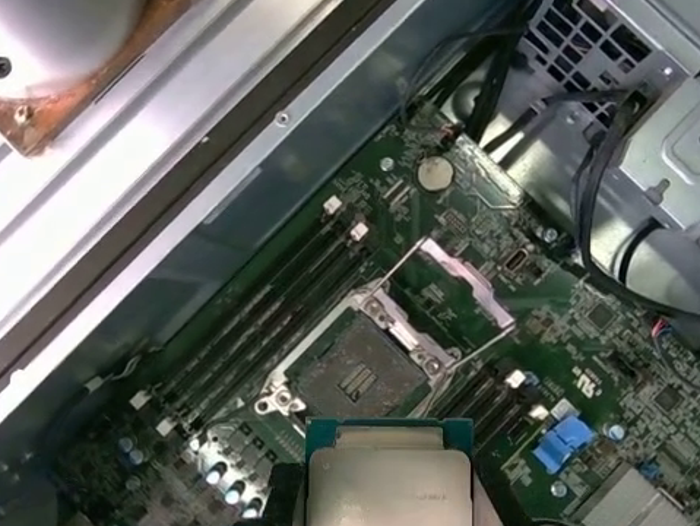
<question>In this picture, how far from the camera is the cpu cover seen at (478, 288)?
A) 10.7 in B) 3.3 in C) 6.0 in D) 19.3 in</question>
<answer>A</answer>
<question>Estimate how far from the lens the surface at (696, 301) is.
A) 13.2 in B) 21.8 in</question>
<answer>A</answer>
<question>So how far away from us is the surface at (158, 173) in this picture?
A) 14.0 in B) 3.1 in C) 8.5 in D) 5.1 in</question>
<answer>A</answer>
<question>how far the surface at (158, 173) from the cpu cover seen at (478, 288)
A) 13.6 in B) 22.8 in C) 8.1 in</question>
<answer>C</answer>
